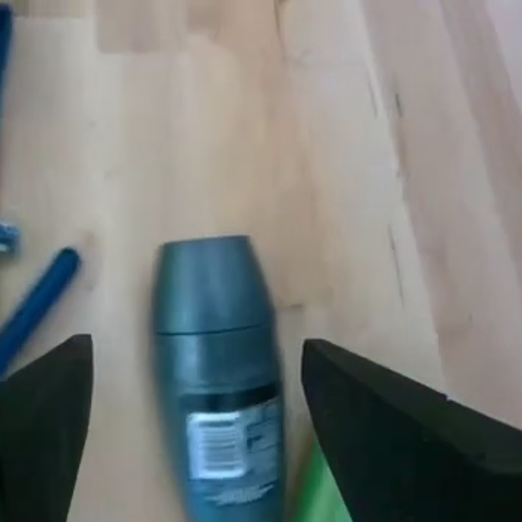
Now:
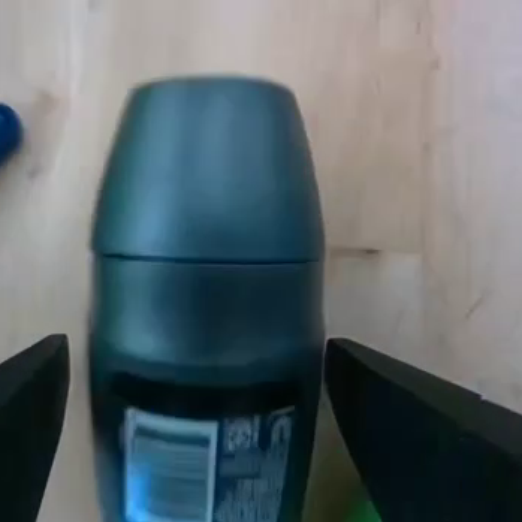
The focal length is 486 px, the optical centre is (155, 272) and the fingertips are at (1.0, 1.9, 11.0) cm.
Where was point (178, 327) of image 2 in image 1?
[210, 366]
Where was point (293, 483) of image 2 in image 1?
[281, 440]
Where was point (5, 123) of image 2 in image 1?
[74, 259]
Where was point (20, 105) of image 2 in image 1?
[76, 245]
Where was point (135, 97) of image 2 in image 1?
[165, 251]
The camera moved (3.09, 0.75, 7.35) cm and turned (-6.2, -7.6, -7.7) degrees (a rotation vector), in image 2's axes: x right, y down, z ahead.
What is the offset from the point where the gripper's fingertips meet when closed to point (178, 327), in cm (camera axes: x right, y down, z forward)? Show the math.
Same point in image 1: (210, 366)
Lens distortion: small
With the camera's turn undone = (210, 366) rotated by (6.2, 7.6, 7.7) degrees = (265, 325)
Disparity in x = 265 − 178 = 87 px
Pixels from centre = 265 − 155 = 110 px
Depth = (focal length × move right − pixels from centre × move ahead) / disparity = (486 × 3.09 − 110 × 7.35) / 87 = (1501.74 − 808.5) / 87 = 693.24 / 87 = 8.0 cm
Right of the camera = (x − centre x) × depth / focal length = (178 − 155) × 8.0 / 486 = 0.4 cm
Down from the camera = (y − centre y) × depth / focal length = (327 − 272) × 8.0 / 486 = 0.9 cm
From the fingertips = (right, down, depth) − fingertips = (0.4, 0.9, 8.0) − (1.0, 1.9, 11.0) = (-0.6, -1.0, -3.0) cm
Between the fingers? no
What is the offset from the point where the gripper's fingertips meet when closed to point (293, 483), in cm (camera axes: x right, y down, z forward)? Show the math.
Same point in image 1: (281, 440)
Lens distortion: small
With the camera's turn undone = (281, 440) rotated by (6.2, 7.6, 7.7) degrees = (326, 408)
Disparity in y = 408 − 483 = -75 px
Pixels from centre = 408 − 272 = 136 px
Depth = (focal length × move down − pixels from centre × move ahead) / disparity = (486 × 0.75 − 136 × 7.35) / (-75) = (364.5 − 999.6) / (-75) = -635.1 / (-75) = 8.5 cm
Right of the camera = (x − centre x) × depth / focal length = (293 − 155) × 8.5 / 486 = 2.4 cm
Down from the camera = (y − centre y) × depth / focal length = (483 − 272) × 8.5 / 486 = 3.7 cm
From the fingertips = (right, down, depth) − fingertips = (2.4, 3.7, 8.5) − (1.0, 1.9, 11.0) = (1.4, 1.8, -2.5) cm
Between the fingers? maybe
